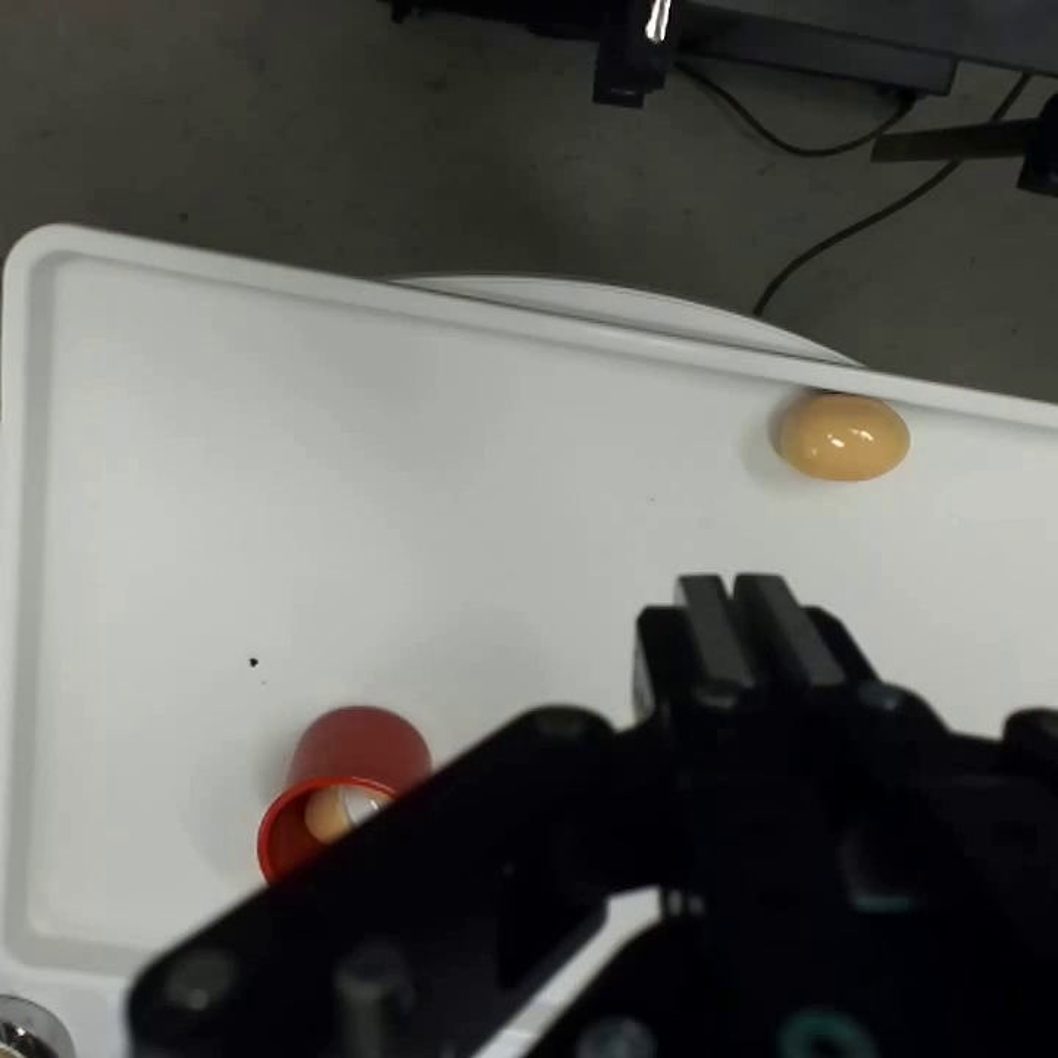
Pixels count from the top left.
Question: What's the minimum gripper opening that fits around the glossy tan-brown egg seen at column 845, row 431?
[A] 45 mm
[B] 91 mm
Answer: A

Question: How far from the camera would you say the glossy tan-brown egg seen at column 845, row 431 is?
[A] 545 mm
[B] 383 mm
Answer: A

Question: Along its longest axis, how long is the glossy tan-brown egg seen at column 845, row 431?
[A] 114 mm
[B] 65 mm
Answer: B

Question: Checking: how far is the white tray seen at column 369, row 487 from my camera right now?
[A] 595 mm
[B] 176 mm
[C] 324 mm
[D] 96 mm
Answer: A

